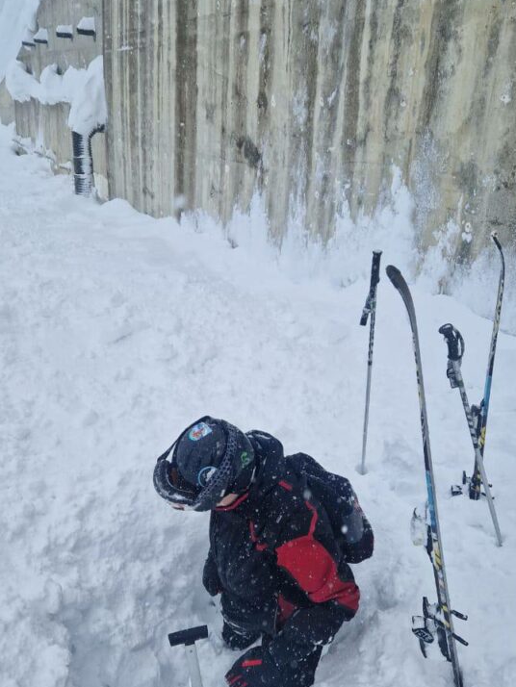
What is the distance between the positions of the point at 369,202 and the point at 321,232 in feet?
2.69

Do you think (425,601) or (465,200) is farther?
(465,200)

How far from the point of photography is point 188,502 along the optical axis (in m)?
2.61

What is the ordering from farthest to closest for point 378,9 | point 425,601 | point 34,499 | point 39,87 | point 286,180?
point 39,87 > point 286,180 > point 378,9 > point 34,499 > point 425,601

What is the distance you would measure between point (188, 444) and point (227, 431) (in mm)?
195

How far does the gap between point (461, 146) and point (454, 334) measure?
2758 millimetres

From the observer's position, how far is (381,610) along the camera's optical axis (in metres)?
3.28

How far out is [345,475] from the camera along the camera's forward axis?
4.36 metres

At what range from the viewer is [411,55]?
225 inches

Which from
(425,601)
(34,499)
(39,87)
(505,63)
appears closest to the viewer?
(425,601)

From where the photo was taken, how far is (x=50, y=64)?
19.4 meters

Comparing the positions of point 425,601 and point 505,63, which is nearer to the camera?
point 425,601

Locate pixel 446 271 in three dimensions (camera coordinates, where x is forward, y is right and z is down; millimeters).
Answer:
(5697, 1858, -700)

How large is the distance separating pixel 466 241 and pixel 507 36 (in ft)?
5.55

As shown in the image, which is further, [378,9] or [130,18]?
[130,18]

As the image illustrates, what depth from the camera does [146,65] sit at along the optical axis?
10.6 meters

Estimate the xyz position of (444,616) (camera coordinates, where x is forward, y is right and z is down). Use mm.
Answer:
(2563, 857, 1256)

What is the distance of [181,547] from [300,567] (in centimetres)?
134

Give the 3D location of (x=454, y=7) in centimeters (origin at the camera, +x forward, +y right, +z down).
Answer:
(525, 174, -296)

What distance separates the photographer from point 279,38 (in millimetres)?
7233

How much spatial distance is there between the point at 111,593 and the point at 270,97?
619cm

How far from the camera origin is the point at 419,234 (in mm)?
5874

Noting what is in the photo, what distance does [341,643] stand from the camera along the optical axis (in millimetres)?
3262
